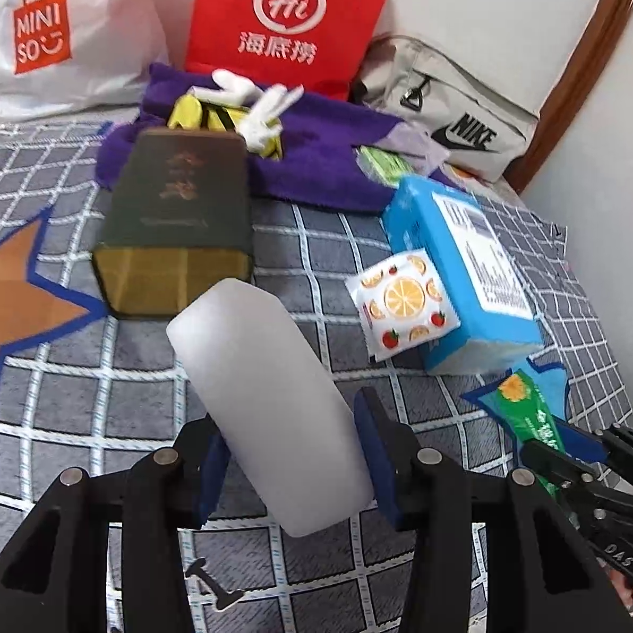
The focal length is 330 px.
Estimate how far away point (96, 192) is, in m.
0.213
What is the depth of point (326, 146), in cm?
33.9
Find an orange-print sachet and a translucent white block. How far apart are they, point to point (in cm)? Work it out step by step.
Orange-print sachet: pixel (400, 304), depth: about 20.1 cm
Translucent white block: pixel (265, 410), depth: about 9.1 cm
Difference in the image plane: about 8.2 cm
Depth difference = 20.1 - 9.1 = 11.0 cm
Distance = sqrt(difference in the image plane^2 + depth difference^2) = sqrt(8.2^2 + 11.0^2) = 13.7 cm
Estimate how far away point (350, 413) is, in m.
0.111
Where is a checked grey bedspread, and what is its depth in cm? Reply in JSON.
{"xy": [90, 378], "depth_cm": 14.6}
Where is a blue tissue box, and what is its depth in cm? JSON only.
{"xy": [461, 272], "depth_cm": 19.2}
